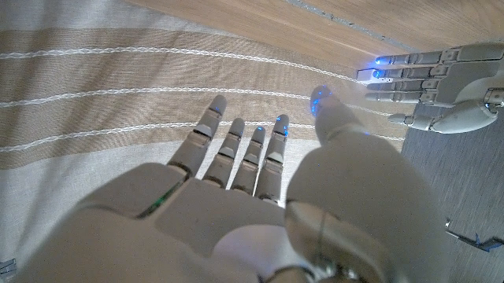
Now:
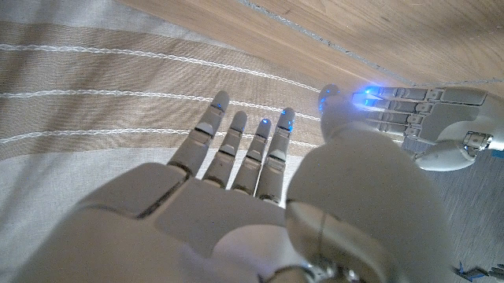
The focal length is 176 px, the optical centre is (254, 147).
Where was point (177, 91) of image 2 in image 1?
[182, 84]
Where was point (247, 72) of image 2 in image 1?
[249, 59]
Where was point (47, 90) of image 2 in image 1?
[59, 94]
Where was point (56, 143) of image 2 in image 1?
[72, 145]
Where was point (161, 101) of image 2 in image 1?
[167, 95]
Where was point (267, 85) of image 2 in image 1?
[270, 70]
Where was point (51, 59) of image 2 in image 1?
[59, 63]
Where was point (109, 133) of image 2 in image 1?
[121, 131]
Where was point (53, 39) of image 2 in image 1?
[60, 43]
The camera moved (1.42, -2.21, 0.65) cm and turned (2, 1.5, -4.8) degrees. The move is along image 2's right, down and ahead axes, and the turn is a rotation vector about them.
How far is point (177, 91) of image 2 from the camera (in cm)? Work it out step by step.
Same point in image 1: (182, 84)
Lens distortion: small
Without the rotation = (182, 84) rotated by (-2, -1.5, 4.8) degrees = (183, 84)
Shift in y = 84 - 91 = -7 px, too small to triangulate
Depth ~ 56.9 cm
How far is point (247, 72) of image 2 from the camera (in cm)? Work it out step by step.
Same point in image 1: (249, 59)
Lens distortion: small, but non-square pixels can throw off triangulation
Depth ~ 62.3 cm
